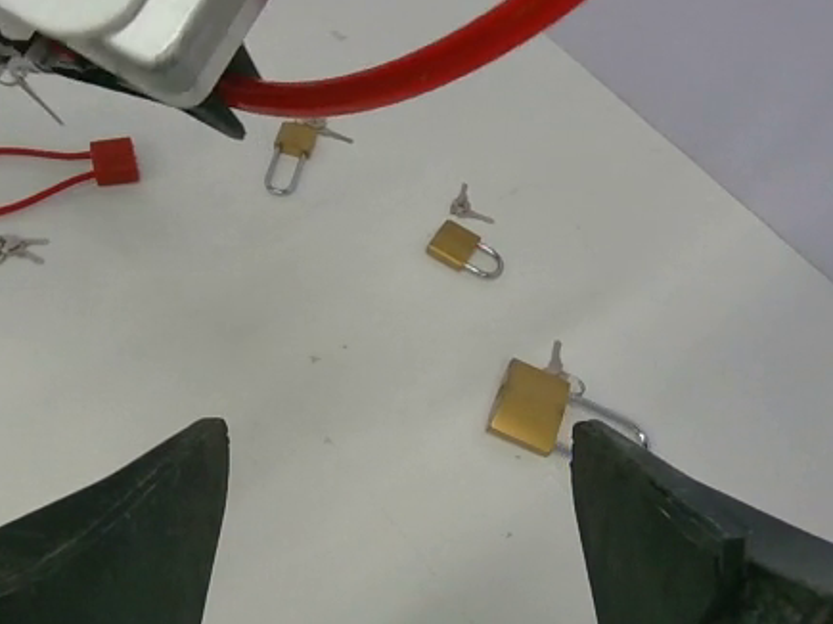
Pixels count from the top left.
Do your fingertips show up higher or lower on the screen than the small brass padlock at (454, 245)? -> lower
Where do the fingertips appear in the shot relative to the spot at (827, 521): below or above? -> above
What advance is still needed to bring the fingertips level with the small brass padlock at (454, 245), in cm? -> 34.9
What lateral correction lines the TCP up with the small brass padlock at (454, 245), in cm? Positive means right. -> 3.9
